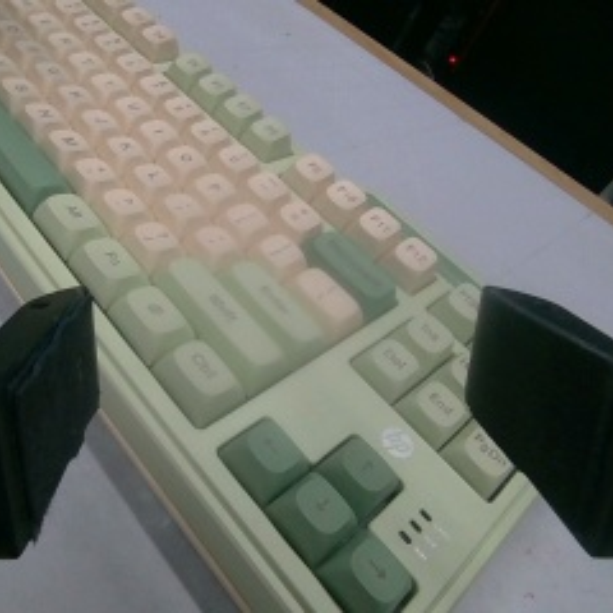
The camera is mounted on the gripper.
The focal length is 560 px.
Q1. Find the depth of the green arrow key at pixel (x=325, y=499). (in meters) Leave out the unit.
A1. 0.139

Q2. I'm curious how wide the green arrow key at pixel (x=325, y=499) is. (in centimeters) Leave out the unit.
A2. 1.7

